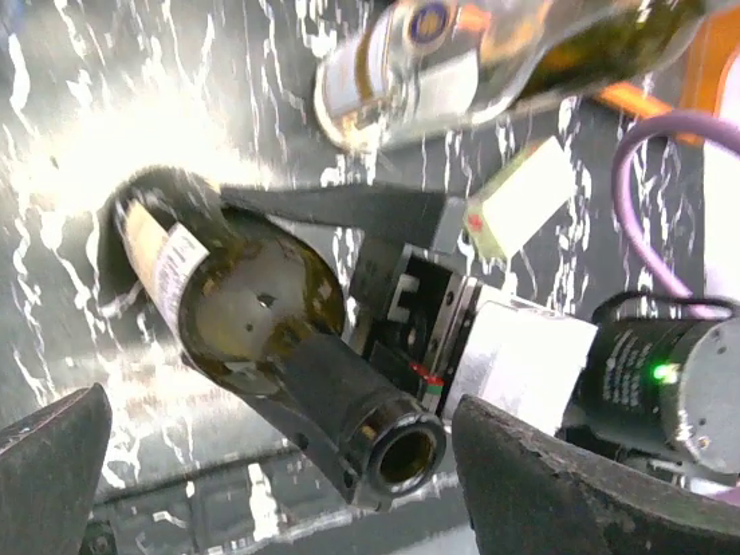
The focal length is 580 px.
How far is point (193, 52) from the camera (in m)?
0.415
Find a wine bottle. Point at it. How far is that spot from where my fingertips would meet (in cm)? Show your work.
Where the fingertips would meet: at (276, 396), depth ≈ 14.9 cm
Wine bottle: at (239, 282), depth ≈ 24.2 cm
Forward = object depth - fingertip depth = 24.2 - 14.9 = 9.3 cm
Right of the fingertips ≈ -1.7 cm
Down from the fingertips ≈ -3.7 cm
Straight-line distance = √(forward² + right² + down²) = √(9.3² + (-1.7)² + (-3.7)²) = 10.2 cm
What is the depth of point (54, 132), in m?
0.379
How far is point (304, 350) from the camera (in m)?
0.211
